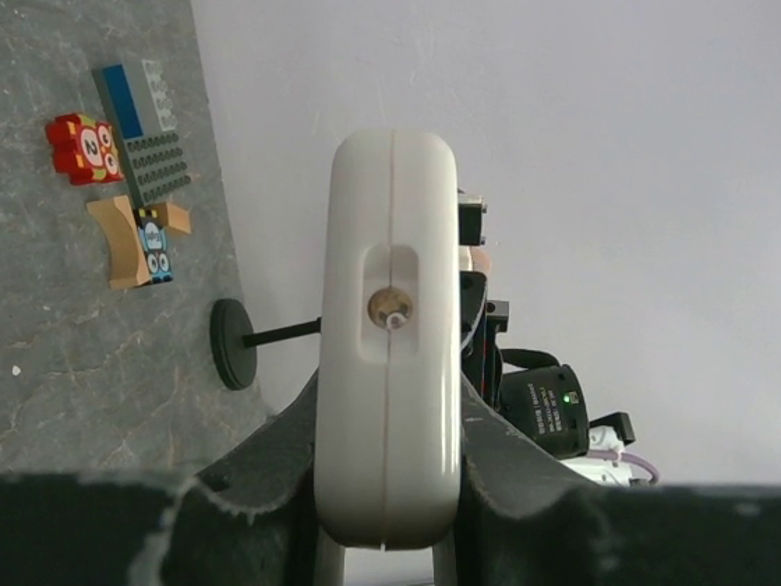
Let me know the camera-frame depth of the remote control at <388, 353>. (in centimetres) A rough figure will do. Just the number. 7
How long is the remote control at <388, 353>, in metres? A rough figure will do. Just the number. 0.05
